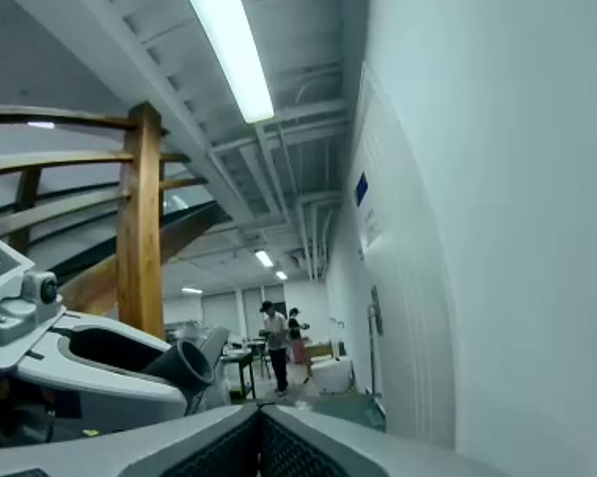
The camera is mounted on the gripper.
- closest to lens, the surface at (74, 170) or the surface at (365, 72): the surface at (365, 72)
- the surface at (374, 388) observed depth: 1.91 meters
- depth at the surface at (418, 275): 1.02 meters
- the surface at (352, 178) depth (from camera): 1.93 meters
